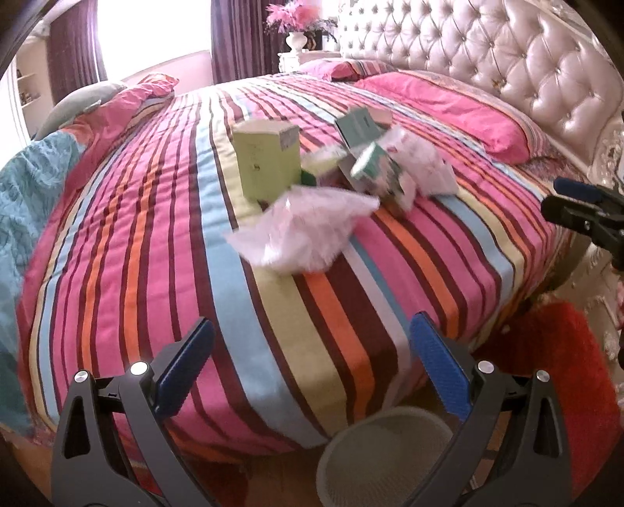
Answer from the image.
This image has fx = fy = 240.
Operator: How much distance lies between the crumpled pink plastic bag @ x=304, y=230 and the small teal-printed box @ x=380, y=176, point to point?
(A) 9 inches (B) 4 inches (C) 2 inches
Robot: B
Operator: Between the green carton @ x=267, y=160 and the spot at pixel x=293, y=235, what's the distance?
(A) 4 inches (B) 5 inches (C) 2 inches (D) 3 inches
Robot: A
Operator: How far into the scene is the small teal-printed box @ x=380, y=176, counting from the camera?
(A) 3 inches (B) 15 inches (C) 9 inches (D) 5 inches
Robot: C
Operator: Tell me whether the crumpled pink plastic bag @ x=304, y=230 is closer to the camera than the green carton @ x=267, y=160.
(A) Yes (B) No
Robot: A
Operator: Checking: how far is the spot at pixel x=289, y=392 from the spot at pixel x=491, y=107?
(A) 49 inches (B) 30 inches
Robot: B
Operator: What's the length of the vector from the spot at pixel x=226, y=373 to the spot at pixel x=345, y=110?
(A) 23 inches (B) 46 inches
Robot: A
Operator: Find the real distance, not the image one, between the spot at pixel x=194, y=68 and the spot at pixel x=273, y=195.
(A) 385 inches (B) 60 inches (C) 207 inches (D) 111 inches
Robot: D
